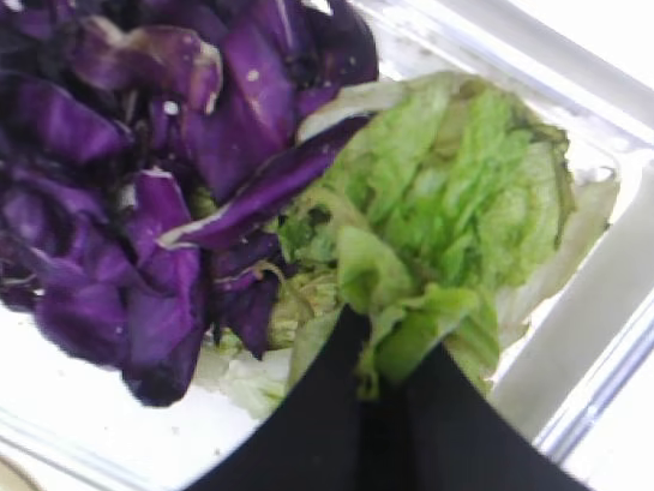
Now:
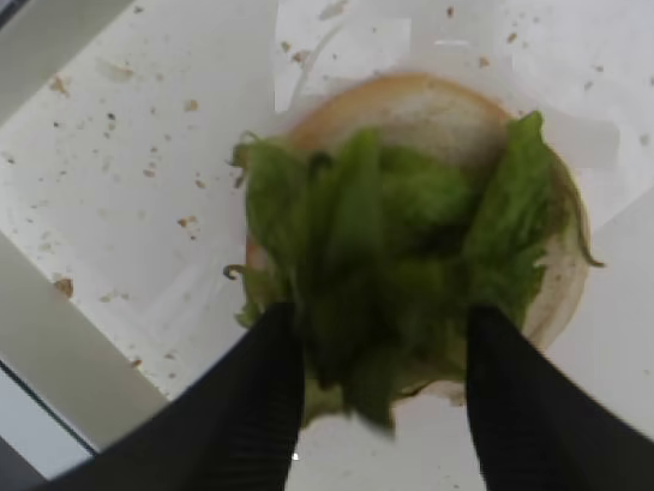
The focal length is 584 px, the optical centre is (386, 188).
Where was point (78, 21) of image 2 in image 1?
out of view
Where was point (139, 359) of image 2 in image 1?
out of view
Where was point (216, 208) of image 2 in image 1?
out of view
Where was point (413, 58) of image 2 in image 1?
out of view
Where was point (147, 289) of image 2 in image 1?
out of view
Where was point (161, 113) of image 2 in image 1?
out of view
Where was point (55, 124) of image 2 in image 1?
out of view
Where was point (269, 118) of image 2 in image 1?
out of view
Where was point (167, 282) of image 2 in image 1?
out of view
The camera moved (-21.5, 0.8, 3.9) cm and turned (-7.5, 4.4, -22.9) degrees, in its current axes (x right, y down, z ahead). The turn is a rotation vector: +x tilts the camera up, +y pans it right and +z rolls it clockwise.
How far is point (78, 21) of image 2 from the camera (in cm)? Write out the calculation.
In image 1: out of view, so can't triangulate
Estimated depth ≈ 14.9 cm
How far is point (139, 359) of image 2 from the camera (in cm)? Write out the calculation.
In image 1: out of view, so can't triangulate
Estimated depth ≈ 19.1 cm
